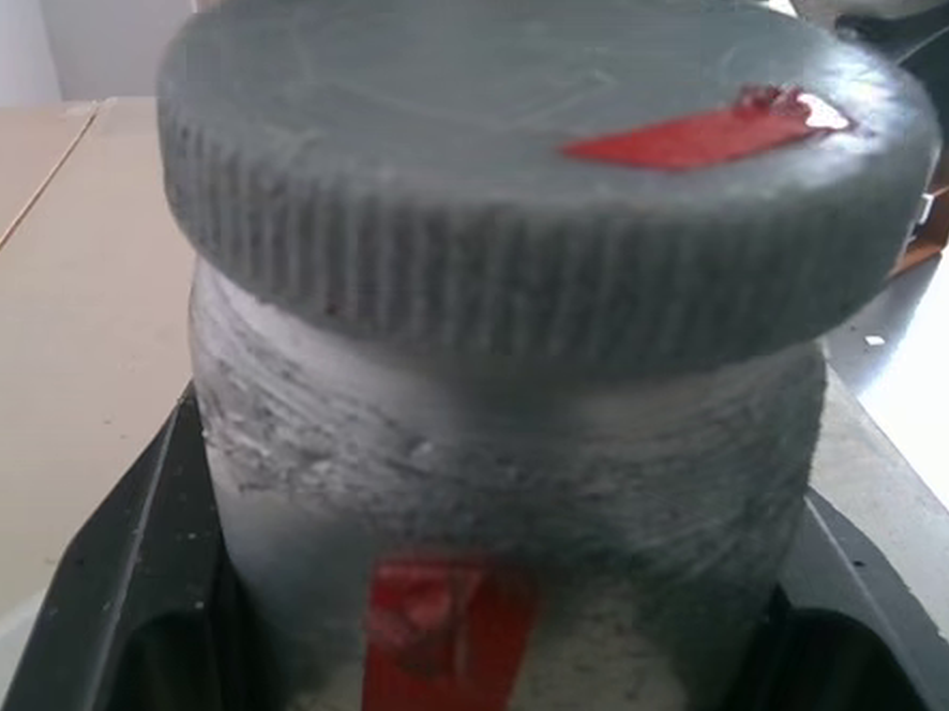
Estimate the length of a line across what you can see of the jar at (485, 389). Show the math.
Actual size ≈ 4.5 cm
Opposite edges: (196, 386), (824, 394)
Size in the image = √((824 - 196)² + (394 - 386)²) = 628 px
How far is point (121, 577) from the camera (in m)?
0.06
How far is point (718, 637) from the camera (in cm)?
6.1
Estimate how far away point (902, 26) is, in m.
0.24
